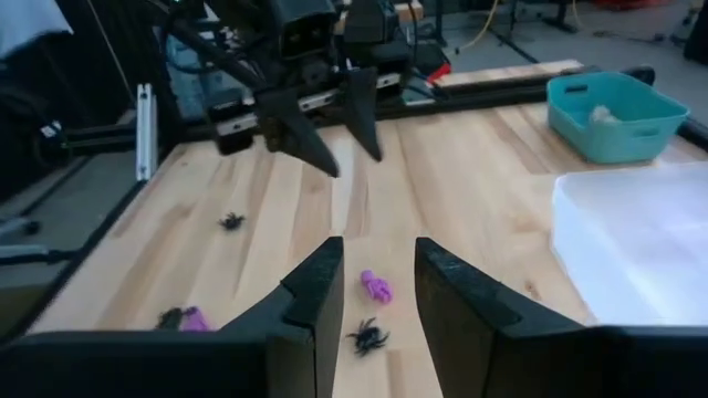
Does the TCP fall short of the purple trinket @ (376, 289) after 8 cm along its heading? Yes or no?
Yes.

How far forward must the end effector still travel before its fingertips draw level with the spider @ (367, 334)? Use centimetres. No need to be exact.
13 cm ahead.

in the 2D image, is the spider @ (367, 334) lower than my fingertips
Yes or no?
Yes.

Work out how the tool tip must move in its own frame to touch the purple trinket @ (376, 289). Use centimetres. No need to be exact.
Shift 1 cm to the right, 12 cm down and 16 cm forward.

